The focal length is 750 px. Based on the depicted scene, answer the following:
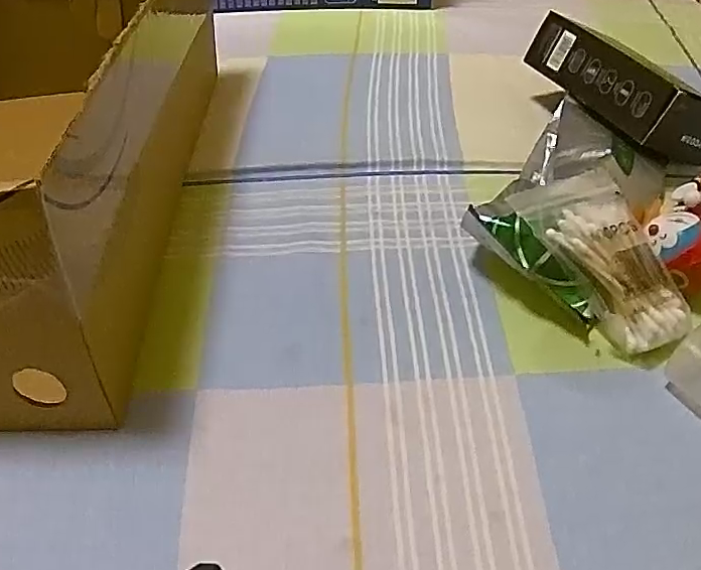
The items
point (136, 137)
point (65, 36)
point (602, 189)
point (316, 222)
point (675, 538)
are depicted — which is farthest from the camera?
point (65, 36)

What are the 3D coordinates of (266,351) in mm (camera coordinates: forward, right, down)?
(353, -40, 31)

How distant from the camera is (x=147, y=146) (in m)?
0.372

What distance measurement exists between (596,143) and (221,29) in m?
0.372

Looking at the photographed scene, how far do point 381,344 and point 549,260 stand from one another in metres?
0.089

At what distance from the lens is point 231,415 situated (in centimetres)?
32.5

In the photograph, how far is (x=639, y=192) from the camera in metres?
0.421

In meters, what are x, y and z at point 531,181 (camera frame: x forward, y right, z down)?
(0.407, 0.098, -0.059)

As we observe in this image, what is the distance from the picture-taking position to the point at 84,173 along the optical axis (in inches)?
11.01

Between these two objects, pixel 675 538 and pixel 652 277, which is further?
pixel 652 277

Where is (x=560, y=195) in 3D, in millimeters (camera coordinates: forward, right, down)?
(366, 104, -46)

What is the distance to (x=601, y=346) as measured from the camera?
349 millimetres

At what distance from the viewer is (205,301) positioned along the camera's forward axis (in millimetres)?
381

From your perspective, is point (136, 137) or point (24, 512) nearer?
point (24, 512)

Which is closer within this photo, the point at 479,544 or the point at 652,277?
the point at 479,544

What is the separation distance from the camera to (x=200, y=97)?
504 millimetres

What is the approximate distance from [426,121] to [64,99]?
282mm

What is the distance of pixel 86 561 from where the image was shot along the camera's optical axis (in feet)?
0.888

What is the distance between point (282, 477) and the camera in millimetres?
299

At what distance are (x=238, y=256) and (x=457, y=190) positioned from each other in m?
0.138

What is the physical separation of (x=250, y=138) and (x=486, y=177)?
160 mm

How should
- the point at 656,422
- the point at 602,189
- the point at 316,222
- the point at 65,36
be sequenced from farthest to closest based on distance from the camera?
the point at 65,36, the point at 316,222, the point at 602,189, the point at 656,422

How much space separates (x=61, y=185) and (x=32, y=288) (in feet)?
0.127
